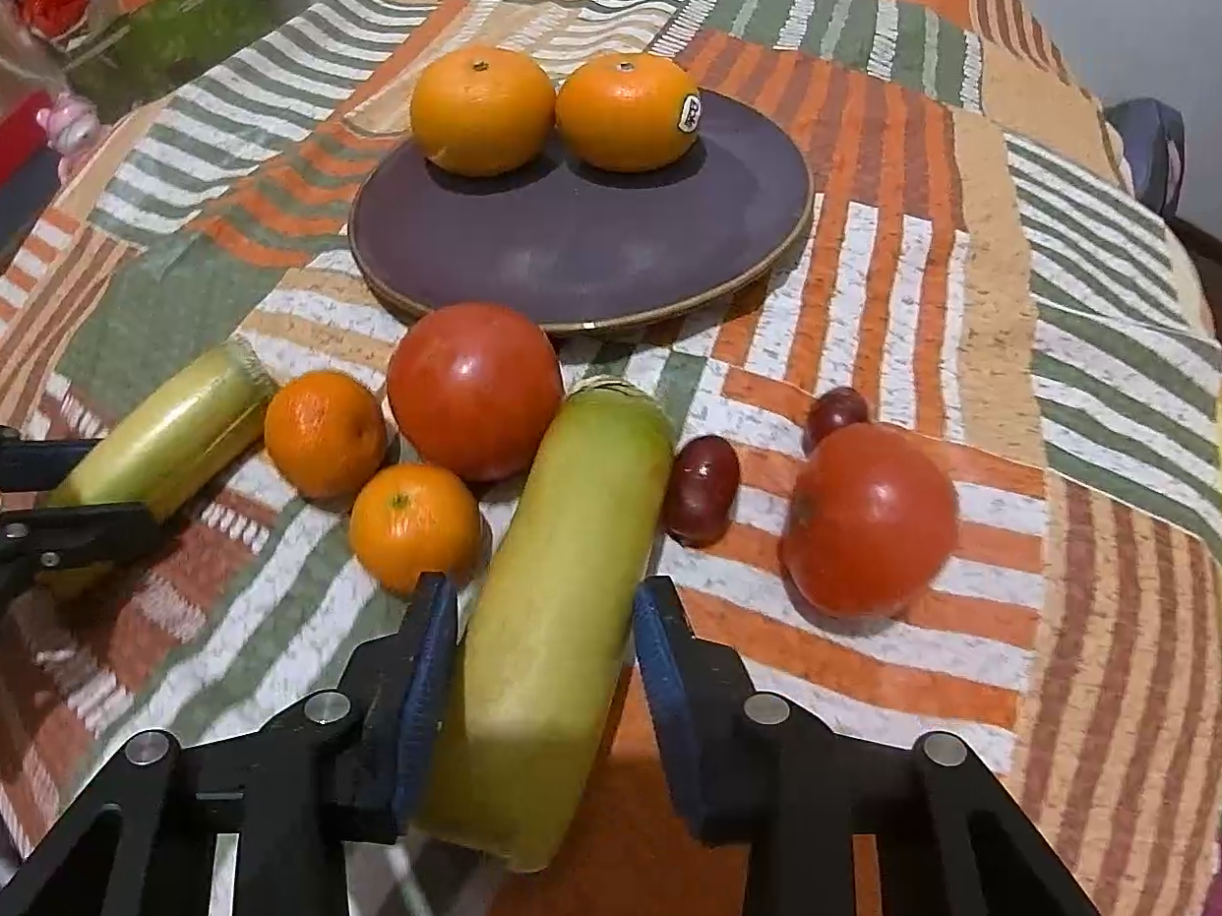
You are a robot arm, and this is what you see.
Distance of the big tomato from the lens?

148 millimetres

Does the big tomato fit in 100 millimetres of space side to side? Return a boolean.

True

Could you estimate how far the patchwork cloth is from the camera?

190 millimetres

